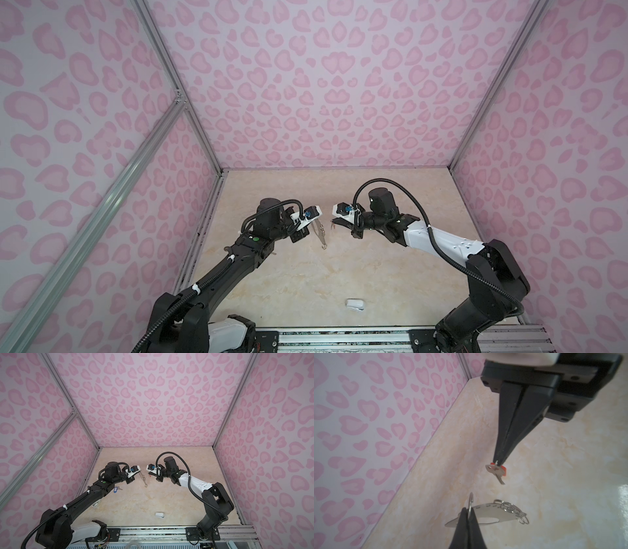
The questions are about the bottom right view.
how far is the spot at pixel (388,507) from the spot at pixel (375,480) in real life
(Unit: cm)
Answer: Approximately 11.0 cm
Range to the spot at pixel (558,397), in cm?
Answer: Approximately 10.6 cm
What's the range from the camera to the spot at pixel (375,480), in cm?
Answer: Approximately 41.2 cm
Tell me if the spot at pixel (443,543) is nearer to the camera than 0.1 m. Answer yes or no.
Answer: No
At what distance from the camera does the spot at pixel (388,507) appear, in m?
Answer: Approximately 0.422 m
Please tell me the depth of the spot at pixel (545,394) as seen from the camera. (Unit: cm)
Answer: Approximately 8.8 cm
